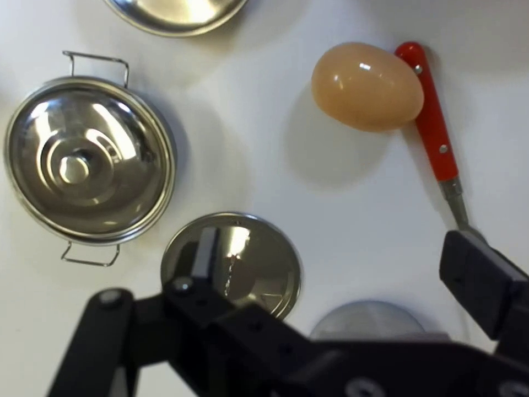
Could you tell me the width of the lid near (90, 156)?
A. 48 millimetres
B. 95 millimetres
B

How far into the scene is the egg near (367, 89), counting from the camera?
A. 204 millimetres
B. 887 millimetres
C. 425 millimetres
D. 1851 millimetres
A

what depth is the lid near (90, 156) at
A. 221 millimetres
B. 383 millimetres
A

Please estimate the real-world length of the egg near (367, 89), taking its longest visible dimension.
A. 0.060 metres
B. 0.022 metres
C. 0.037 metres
A

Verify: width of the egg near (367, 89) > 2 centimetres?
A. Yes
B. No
A

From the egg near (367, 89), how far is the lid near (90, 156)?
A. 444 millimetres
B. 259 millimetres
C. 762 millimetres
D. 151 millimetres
D

